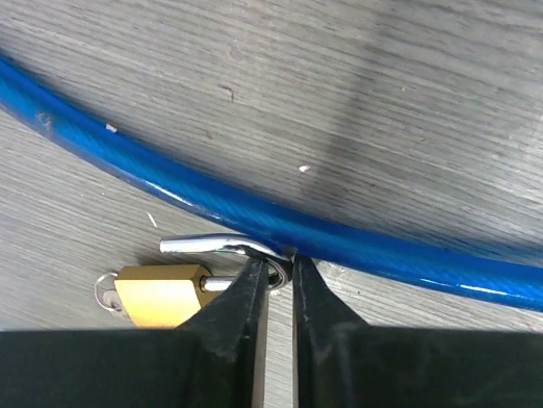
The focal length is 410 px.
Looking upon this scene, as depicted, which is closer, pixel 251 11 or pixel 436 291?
pixel 251 11

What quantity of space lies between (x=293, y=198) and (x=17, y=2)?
0.095m

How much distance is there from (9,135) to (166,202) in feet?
0.208

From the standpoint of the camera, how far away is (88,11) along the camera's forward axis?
0.110 metres

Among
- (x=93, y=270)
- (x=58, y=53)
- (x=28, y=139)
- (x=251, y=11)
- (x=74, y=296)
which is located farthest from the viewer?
(x=74, y=296)

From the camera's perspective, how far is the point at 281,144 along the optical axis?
0.389ft

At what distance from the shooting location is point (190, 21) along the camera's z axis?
10.3cm

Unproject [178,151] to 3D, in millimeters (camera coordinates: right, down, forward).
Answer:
(-30, -17, 133)

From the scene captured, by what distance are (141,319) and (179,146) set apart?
0.086m

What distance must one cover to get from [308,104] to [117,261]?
4.91 inches

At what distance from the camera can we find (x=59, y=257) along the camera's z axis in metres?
0.201

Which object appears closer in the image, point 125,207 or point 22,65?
point 22,65

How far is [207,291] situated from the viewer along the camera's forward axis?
0.550ft

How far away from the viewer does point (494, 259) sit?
0.398 feet

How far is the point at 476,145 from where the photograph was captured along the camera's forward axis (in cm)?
10.1

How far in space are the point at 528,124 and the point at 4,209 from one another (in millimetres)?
206

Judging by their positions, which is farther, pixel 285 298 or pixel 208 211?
pixel 285 298

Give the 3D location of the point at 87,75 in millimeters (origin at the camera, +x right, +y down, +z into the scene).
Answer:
(-55, -38, 124)

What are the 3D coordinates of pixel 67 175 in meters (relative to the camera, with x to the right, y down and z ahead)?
(-0.078, -0.011, 0.158)

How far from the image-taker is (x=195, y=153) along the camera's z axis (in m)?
0.131

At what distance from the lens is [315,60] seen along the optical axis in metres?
0.100

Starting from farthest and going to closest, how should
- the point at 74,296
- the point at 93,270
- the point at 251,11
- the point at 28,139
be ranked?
the point at 74,296
the point at 93,270
the point at 28,139
the point at 251,11
